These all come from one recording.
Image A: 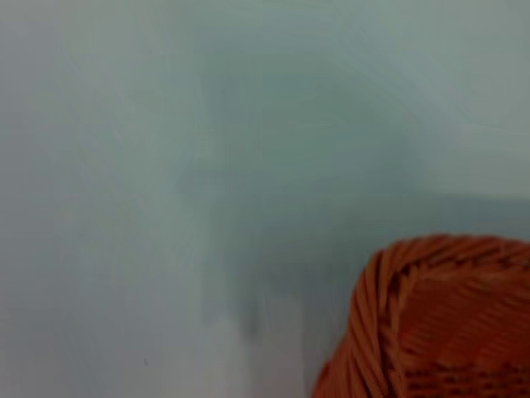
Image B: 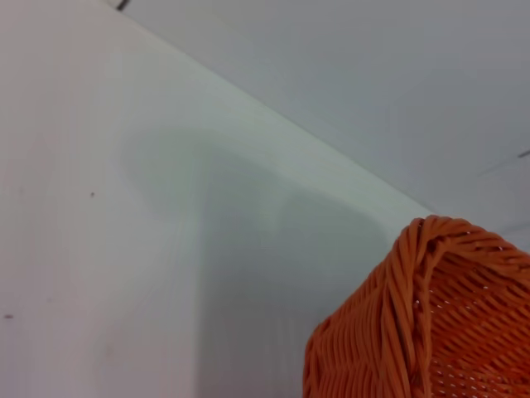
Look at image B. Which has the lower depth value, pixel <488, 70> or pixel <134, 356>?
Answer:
Pixel <134, 356>.
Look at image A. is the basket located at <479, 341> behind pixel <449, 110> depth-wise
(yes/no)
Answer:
No.
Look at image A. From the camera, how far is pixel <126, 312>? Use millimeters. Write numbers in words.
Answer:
Two hundred sixty-six millimetres.
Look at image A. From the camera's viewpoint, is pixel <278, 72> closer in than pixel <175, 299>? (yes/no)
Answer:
No.
